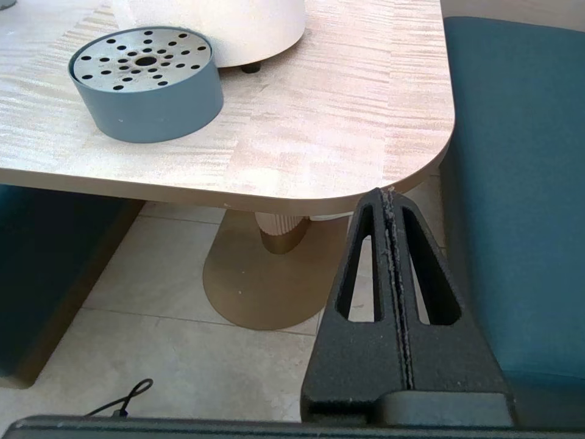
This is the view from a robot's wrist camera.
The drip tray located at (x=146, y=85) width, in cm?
11.4 cm
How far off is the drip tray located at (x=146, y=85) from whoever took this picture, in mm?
322 mm
